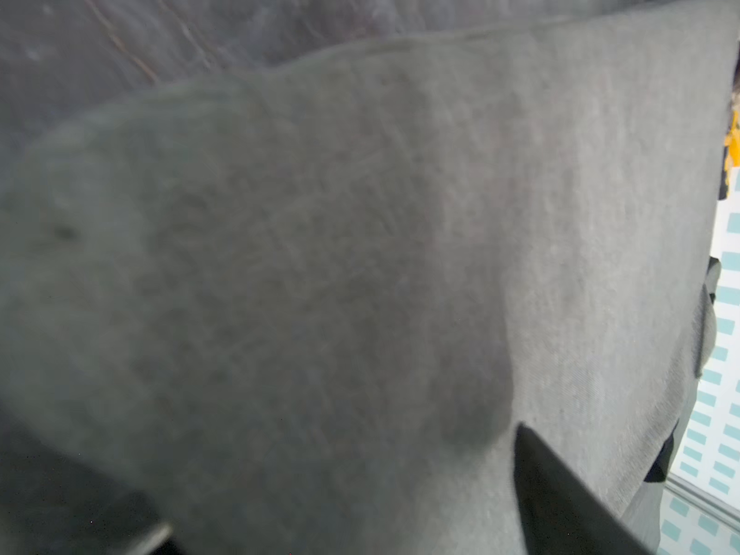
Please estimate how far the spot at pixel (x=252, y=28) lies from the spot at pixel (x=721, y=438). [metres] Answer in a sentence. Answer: The 3D distance between the spot at pixel (x=252, y=28) and the spot at pixel (x=721, y=438) comes to 0.977 meters.
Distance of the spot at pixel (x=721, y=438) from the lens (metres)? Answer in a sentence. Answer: The distance from the camera to the spot at pixel (x=721, y=438) is 0.580 meters.
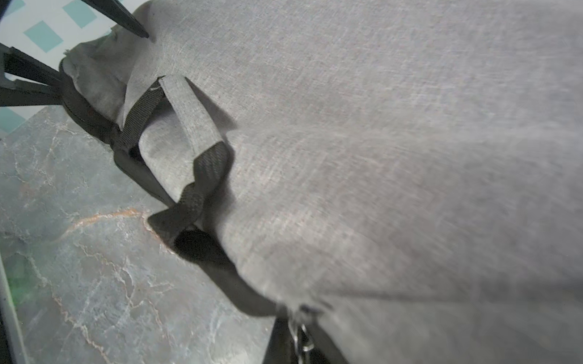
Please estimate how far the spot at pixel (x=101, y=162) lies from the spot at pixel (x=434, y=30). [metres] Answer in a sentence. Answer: The 3D distance between the spot at pixel (x=101, y=162) and the spot at pixel (x=434, y=30) comes to 0.309 meters.
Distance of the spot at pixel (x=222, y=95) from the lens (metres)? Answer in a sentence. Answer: The distance from the camera to the spot at pixel (x=222, y=95) is 0.164 meters.
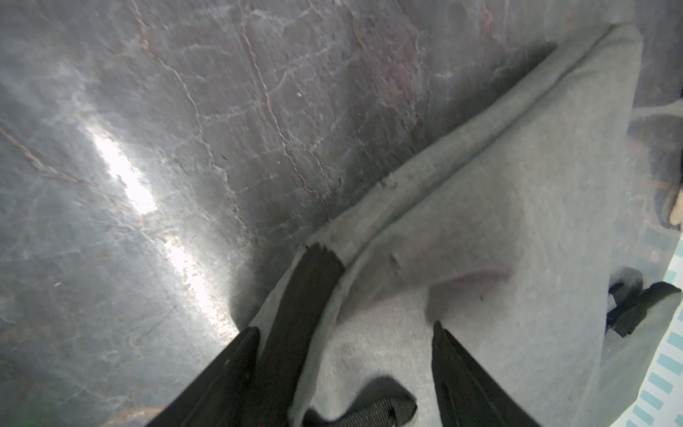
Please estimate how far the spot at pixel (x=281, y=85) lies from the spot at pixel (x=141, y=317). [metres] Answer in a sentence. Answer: The 3D distance between the spot at pixel (x=281, y=85) and the spot at pixel (x=141, y=317) comes to 0.124 meters.
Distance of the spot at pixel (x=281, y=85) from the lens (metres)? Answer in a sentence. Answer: The distance from the camera to the spot at pixel (x=281, y=85) is 0.107 meters.
